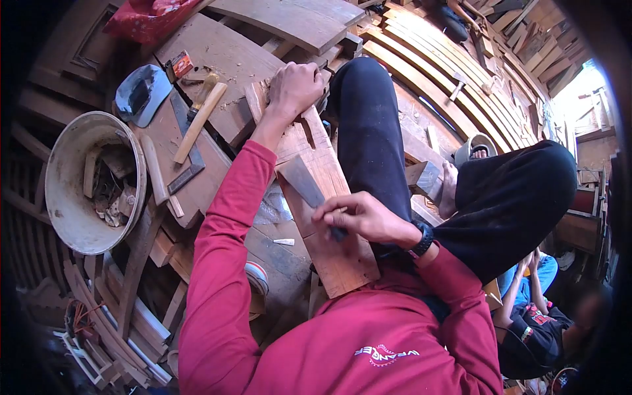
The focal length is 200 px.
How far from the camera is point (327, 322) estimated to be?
0.262m

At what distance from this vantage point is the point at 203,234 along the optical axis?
1.036 ft

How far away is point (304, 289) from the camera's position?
3.537ft

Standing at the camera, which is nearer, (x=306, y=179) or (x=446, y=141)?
(x=306, y=179)

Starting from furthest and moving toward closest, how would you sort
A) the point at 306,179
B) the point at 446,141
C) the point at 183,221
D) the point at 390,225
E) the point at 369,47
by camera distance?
the point at 446,141 > the point at 369,47 > the point at 183,221 > the point at 306,179 > the point at 390,225

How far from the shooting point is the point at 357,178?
374mm

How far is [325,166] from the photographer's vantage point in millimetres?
370

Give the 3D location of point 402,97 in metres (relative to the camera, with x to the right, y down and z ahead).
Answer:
(0.540, -0.631, 1.020)

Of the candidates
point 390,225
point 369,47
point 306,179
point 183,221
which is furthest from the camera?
point 369,47

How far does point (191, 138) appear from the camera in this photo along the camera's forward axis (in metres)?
0.366

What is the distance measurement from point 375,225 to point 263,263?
945 millimetres

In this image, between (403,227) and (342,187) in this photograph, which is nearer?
(403,227)

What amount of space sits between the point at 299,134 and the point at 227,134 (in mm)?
157

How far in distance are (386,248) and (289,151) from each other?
0.264 meters

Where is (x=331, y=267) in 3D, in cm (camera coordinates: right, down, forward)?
(3.5, 12.9, 38.6)

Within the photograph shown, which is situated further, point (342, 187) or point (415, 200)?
point (415, 200)

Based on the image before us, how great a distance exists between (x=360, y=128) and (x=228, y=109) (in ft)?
0.913

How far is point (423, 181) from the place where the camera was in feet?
1.775

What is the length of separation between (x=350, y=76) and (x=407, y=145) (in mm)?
752

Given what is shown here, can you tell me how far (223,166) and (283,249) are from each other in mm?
767

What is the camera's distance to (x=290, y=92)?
0.312 meters

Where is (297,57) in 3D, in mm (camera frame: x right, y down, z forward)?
(-47, -419, 479)

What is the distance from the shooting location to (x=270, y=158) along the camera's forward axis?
0.335 metres
